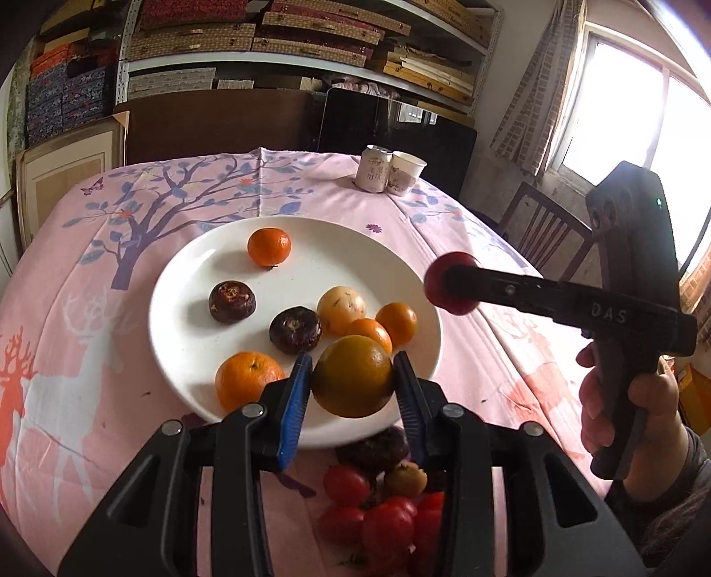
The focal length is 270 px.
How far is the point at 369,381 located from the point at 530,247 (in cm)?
101.8

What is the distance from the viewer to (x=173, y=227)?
1.006 ft

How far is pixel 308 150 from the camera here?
1144 millimetres

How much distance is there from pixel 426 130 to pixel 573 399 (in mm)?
1414

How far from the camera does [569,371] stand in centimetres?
27.5

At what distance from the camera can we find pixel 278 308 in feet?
0.818

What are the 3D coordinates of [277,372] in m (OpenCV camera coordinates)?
(-0.047, 0.051, 0.163)

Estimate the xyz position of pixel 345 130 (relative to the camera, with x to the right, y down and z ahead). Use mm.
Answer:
(-30, -728, 1080)

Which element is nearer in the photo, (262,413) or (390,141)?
(262,413)

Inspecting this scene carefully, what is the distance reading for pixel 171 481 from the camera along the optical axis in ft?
0.145

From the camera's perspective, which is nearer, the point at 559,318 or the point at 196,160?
the point at 559,318

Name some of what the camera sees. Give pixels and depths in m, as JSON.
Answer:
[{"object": "pink printed tablecloth", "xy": [187, 187], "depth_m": 0.403}, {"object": "orange", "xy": [352, 376], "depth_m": 0.106}, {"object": "white plate", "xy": [187, 284], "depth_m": 0.222}]

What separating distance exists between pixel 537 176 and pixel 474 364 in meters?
1.432

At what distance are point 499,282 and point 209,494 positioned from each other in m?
0.205

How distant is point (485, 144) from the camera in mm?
1389

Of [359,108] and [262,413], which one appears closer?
[262,413]

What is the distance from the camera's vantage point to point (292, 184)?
1.569 feet

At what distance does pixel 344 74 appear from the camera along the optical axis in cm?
103.2
